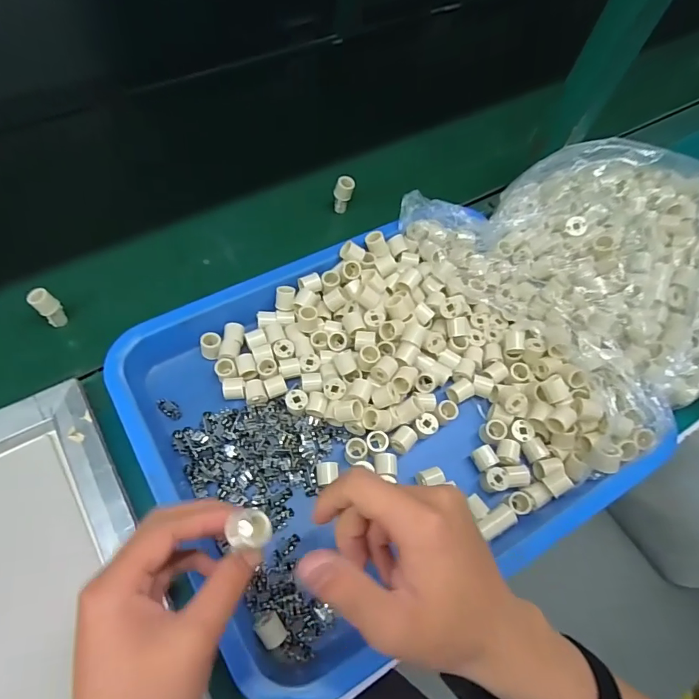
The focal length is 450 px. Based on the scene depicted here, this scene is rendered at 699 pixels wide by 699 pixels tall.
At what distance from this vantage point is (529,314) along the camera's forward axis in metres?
0.488

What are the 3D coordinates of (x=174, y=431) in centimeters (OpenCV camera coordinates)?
(-15.9, 7.4, 39.1)

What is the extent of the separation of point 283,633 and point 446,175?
679mm

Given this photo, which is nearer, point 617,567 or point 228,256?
point 228,256

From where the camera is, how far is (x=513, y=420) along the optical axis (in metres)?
0.424

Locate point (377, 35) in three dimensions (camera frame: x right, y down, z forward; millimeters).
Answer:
(48, -608, 952)

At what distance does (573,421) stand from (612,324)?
10.5 centimetres

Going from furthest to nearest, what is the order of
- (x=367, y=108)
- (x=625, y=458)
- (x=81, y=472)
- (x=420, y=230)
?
(x=367, y=108), (x=420, y=230), (x=625, y=458), (x=81, y=472)

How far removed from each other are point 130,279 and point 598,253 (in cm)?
48.6

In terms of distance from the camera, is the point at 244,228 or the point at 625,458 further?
the point at 244,228

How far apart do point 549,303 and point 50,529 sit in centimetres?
51.2

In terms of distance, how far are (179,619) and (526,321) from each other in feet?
1.363

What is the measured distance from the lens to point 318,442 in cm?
40.0

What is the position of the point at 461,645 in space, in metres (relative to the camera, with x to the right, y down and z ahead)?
(0.054, 0.144, 0.212)

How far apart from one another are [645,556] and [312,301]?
1175 mm

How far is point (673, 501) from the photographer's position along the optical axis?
3.467ft

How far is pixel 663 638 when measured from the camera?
107.0cm

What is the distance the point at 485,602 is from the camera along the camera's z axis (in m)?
0.228

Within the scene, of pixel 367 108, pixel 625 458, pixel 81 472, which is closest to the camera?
pixel 81 472

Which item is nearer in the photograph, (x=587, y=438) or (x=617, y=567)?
(x=587, y=438)

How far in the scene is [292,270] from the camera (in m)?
0.467

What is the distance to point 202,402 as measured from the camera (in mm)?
414

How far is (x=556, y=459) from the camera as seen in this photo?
416 millimetres
